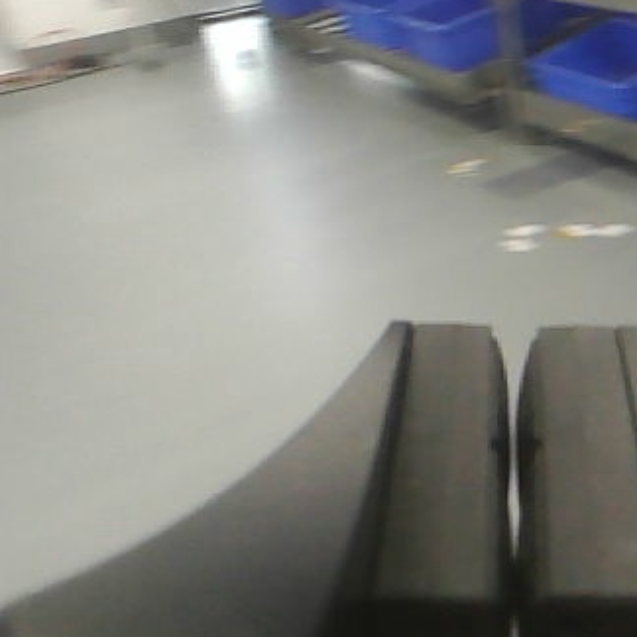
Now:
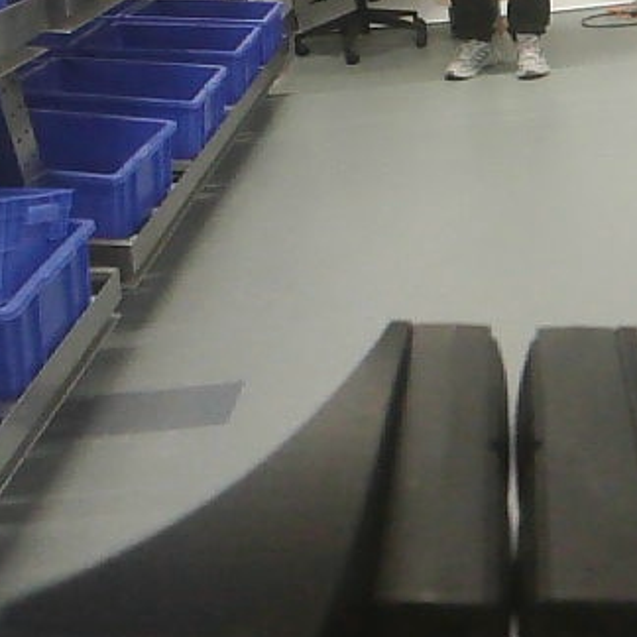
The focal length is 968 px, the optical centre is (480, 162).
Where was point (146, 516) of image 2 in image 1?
[183, 509]
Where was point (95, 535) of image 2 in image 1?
[134, 528]
